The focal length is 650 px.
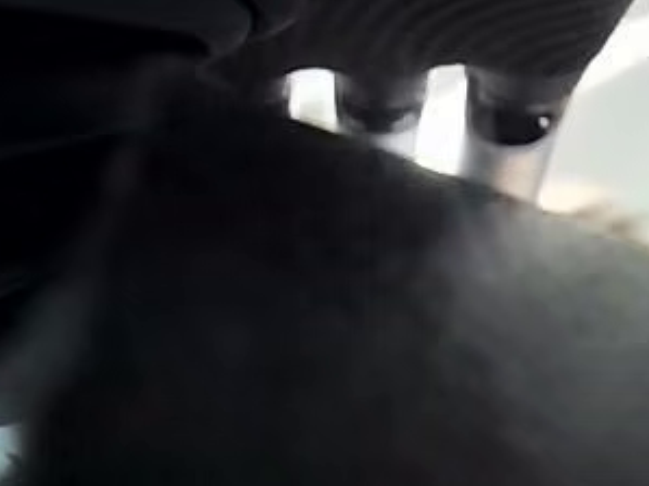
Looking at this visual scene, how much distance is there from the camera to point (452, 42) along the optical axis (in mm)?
96

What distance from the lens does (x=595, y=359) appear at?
6.2cm

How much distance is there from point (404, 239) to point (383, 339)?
0.48 inches

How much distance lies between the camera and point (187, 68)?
0.225ft

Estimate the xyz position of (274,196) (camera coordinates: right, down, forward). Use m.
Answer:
(-0.005, -0.004, 0.066)

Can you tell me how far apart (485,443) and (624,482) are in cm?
1.2

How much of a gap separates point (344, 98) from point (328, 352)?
65 mm

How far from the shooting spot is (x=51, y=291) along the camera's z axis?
66mm

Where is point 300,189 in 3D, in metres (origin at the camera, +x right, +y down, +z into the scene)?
(-0.002, -0.005, 0.067)

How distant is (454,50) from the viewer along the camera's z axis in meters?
0.10

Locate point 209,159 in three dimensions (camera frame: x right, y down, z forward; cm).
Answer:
(-1.2, -0.8, 6.6)

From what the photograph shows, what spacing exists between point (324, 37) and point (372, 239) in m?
0.04

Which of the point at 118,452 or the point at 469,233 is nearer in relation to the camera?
the point at 118,452

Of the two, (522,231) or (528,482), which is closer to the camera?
(528,482)

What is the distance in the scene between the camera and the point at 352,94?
0.11 m

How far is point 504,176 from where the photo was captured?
0.13m

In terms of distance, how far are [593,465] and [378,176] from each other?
0.04 m

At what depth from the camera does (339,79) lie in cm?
10.6

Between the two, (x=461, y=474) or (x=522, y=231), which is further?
(x=522, y=231)

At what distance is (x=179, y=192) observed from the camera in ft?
0.20

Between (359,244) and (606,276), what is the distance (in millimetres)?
28
